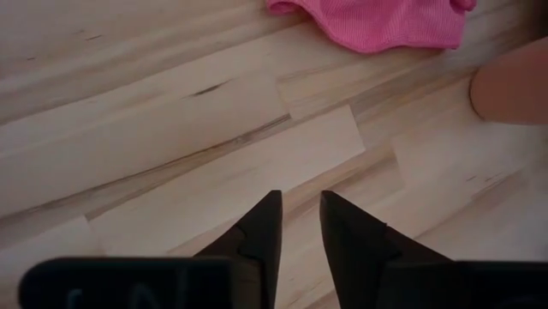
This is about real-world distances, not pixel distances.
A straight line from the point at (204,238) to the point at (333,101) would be 143mm long.
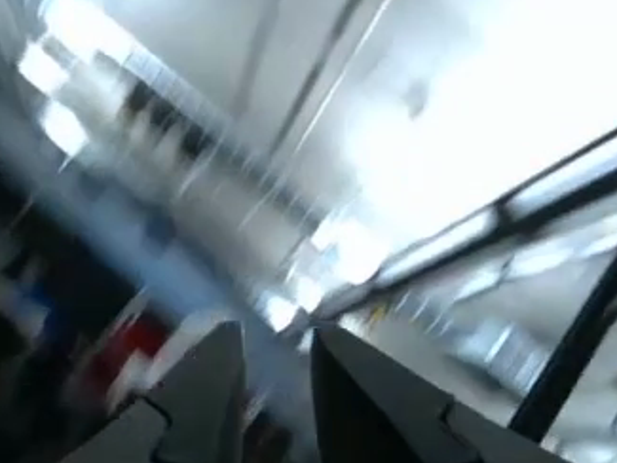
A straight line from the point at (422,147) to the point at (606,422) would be 2042mm long.
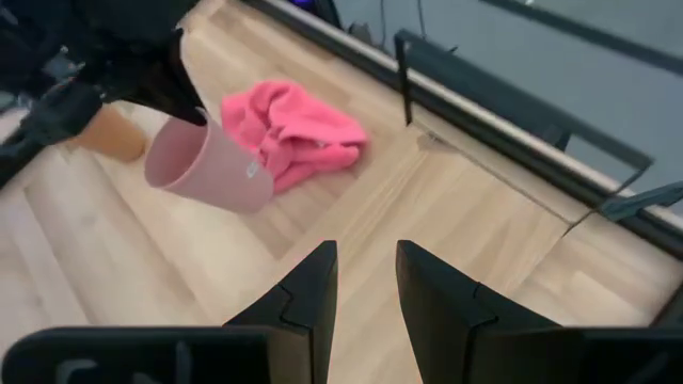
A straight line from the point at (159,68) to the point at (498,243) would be 340mm long.
